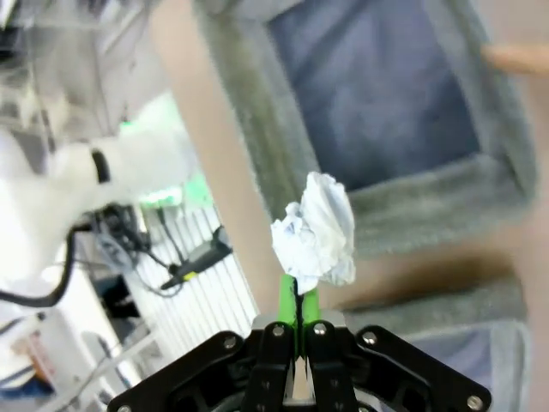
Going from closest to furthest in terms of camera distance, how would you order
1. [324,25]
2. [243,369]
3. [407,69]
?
1. [243,369]
2. [407,69]
3. [324,25]

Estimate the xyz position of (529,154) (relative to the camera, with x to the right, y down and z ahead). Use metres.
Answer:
(0.174, -0.039, 0.160)

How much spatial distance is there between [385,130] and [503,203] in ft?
0.425

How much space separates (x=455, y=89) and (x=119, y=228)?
0.744m

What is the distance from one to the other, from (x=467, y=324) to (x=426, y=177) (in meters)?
0.136

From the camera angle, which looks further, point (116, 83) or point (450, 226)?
point (116, 83)

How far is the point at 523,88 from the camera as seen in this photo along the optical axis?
20.7cm

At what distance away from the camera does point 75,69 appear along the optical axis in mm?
1815

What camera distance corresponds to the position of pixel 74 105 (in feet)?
6.188

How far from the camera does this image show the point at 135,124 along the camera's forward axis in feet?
1.823

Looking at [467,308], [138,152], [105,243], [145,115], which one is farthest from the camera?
[105,243]

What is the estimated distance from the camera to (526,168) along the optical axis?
0.169m

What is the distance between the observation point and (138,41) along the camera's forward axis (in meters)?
1.519

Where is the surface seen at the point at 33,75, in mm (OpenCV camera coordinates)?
(-1845, -1058, 1767)

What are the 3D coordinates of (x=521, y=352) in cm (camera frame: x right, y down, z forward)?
(27.2, 15.2, 24.1)

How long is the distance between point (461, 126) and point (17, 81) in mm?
2567

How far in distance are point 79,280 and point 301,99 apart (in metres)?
0.801

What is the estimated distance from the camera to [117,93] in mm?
1689

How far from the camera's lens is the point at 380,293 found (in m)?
0.324

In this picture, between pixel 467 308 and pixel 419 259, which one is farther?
pixel 419 259

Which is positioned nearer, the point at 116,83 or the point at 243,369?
the point at 243,369

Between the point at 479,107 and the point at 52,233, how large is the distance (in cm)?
51.3

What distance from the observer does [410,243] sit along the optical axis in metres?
0.213
